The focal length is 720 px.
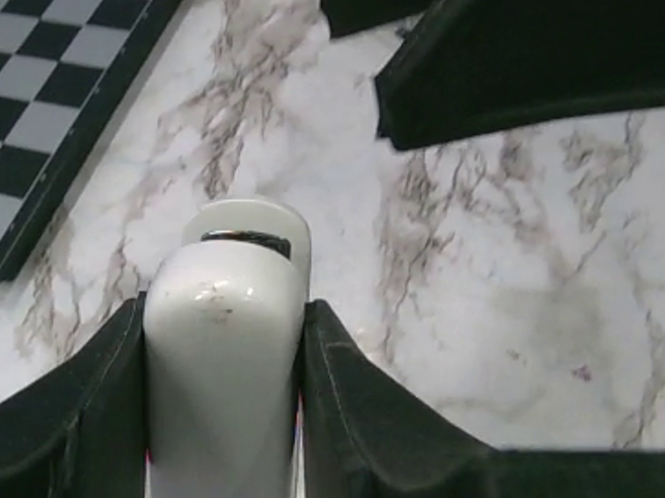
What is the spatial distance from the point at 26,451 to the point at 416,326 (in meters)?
0.297

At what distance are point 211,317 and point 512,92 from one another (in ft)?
0.205

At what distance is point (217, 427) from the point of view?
127 mm

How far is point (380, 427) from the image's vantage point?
85 millimetres

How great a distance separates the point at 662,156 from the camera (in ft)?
1.350

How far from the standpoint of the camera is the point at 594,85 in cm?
12.3

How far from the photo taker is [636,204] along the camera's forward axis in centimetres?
39.5

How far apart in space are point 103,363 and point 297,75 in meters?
0.378

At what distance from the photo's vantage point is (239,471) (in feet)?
0.432

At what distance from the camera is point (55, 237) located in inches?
15.71

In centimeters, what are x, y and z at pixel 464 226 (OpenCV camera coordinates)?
(6.9, -1.2, 39.1)

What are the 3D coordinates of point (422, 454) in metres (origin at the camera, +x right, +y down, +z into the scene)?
(0.009, 0.021, 0.075)

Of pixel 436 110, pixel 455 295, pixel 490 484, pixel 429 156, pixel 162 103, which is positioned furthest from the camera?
pixel 162 103

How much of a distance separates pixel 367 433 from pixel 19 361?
1.058 ft

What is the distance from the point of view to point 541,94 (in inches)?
4.84

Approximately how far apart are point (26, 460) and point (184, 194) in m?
0.352

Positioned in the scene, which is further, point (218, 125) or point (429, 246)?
point (218, 125)

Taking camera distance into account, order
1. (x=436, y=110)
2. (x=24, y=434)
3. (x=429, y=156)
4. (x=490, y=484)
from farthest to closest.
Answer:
1. (x=429, y=156)
2. (x=436, y=110)
3. (x=24, y=434)
4. (x=490, y=484)

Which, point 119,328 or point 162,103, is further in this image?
point 162,103

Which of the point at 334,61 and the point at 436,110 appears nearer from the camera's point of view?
the point at 436,110

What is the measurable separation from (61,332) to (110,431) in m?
0.289

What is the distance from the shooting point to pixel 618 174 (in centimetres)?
40.6

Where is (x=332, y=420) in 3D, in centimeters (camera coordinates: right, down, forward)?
(0.0, 2.1, 9.0)
